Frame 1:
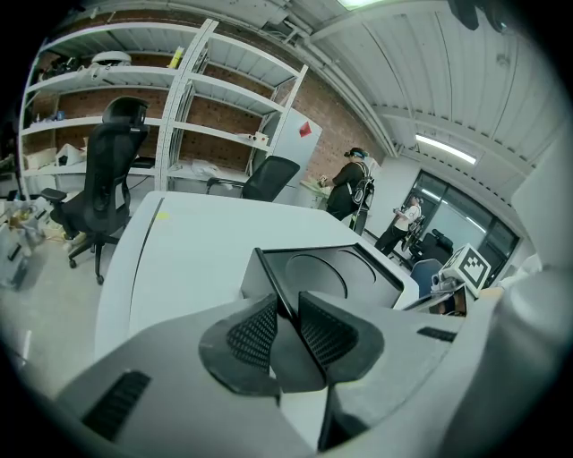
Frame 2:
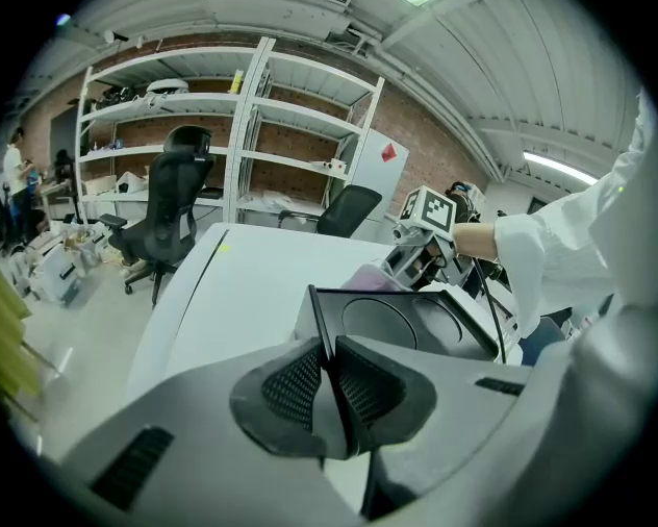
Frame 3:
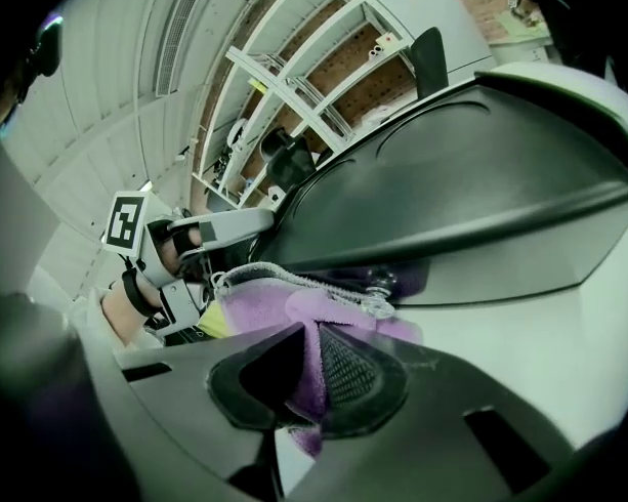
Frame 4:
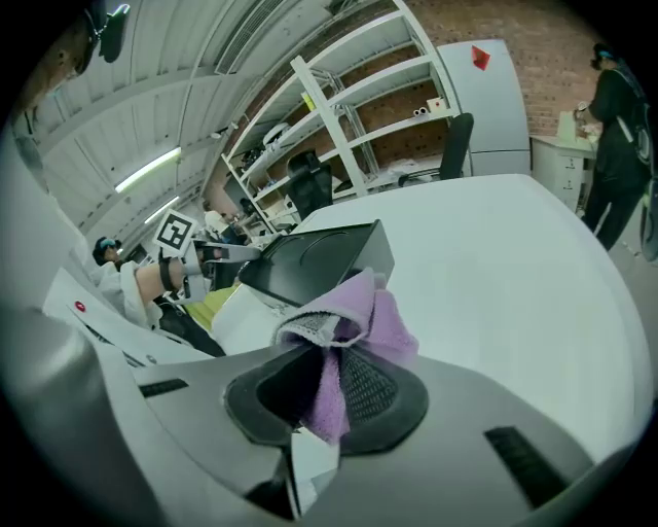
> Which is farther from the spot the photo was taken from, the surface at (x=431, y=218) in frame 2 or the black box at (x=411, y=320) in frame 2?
the surface at (x=431, y=218) in frame 2
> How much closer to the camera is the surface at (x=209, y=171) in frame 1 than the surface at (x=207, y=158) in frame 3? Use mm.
713 mm
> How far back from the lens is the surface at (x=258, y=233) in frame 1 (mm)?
338 mm
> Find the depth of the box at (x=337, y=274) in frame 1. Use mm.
183 mm
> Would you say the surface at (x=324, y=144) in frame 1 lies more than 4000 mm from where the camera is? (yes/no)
no
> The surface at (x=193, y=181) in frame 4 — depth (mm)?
4041 mm
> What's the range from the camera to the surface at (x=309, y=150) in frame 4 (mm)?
1043 mm
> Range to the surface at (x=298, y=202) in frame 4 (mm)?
1211 mm
